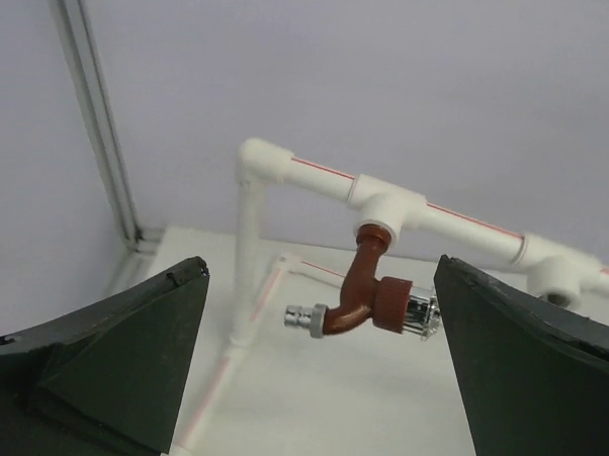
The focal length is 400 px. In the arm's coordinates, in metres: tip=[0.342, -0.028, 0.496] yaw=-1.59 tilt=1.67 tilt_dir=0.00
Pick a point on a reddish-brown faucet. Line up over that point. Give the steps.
Reddish-brown faucet: pixel (367, 297)
Going straight down, the gripper lands: below the image
Gap right in the image ≈ 0.051 m
Gap up in the image ≈ 0.062 m
Image right, in the arm's axes = (cos(yaw), sin(yaw)) = (cos(-1.59), sin(-1.59)) = (-0.019, -1.000)
Image up, in the arm's axes = (-sin(yaw), cos(yaw)) = (1.000, -0.019)
Move = gap right × image right + gap up × image up = 0.051 × (-0.019, -1.000) + 0.062 × (1.000, -0.019) = (0.061, -0.052) m
New position = tip + move = (0.342, -0.028) + (0.061, -0.052) = (0.403, -0.080) m
Distance to move = √(0.061² + (-0.052)²) = 0.080 m
Lined up before moving (within 0.02 m)? 0.080 ≥ 0.02, so no
